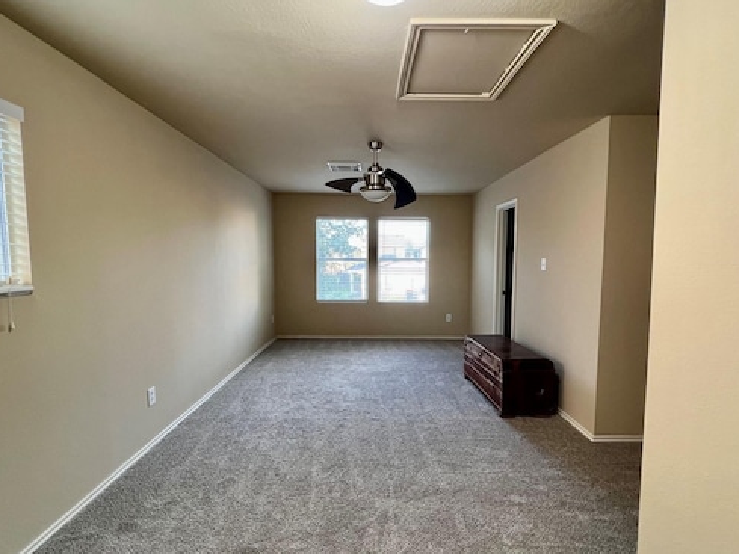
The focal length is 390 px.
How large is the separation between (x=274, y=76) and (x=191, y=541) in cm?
243

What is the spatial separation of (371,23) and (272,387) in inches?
135

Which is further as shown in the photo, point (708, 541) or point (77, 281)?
point (77, 281)

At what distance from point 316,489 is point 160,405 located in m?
1.44

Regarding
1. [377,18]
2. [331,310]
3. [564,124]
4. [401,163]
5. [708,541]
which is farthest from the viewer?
[331,310]

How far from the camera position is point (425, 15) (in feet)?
5.42

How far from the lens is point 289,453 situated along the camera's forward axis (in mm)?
2663

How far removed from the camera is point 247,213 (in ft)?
16.4

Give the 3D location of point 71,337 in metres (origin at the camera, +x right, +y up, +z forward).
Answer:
(-1.56, -0.32, 2.03)

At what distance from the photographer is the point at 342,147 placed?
11.8 feet

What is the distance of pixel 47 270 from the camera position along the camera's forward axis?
1.88 m

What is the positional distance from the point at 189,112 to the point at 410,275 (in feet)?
14.8

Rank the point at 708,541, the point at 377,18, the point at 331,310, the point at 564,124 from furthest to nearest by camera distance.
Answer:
the point at 331,310, the point at 564,124, the point at 377,18, the point at 708,541

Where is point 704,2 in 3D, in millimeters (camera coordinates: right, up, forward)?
(1008, 823, 1187)

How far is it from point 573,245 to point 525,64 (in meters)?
1.74

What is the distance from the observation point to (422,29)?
174 cm

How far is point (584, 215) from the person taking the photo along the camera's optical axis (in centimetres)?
312

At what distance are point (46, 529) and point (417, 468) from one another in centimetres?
198

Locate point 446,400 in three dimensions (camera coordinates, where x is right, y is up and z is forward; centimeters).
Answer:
(75, -121, 372)

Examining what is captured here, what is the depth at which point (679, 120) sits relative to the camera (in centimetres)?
127

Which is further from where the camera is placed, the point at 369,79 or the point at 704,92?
the point at 369,79

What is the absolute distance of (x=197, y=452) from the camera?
2.68 metres

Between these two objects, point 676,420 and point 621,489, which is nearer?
point 676,420
